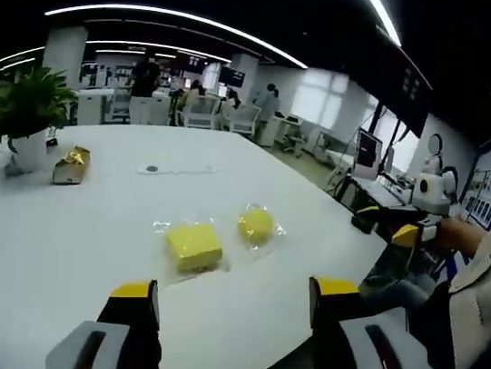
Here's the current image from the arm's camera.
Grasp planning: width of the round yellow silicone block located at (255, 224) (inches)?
That'd be about 3.1 inches.
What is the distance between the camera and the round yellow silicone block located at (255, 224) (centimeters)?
It's about 41.8 centimeters away.
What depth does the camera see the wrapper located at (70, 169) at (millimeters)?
370 millimeters from the camera.
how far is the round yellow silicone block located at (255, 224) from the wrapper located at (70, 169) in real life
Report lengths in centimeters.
Around 50.2 centimeters, point to point.
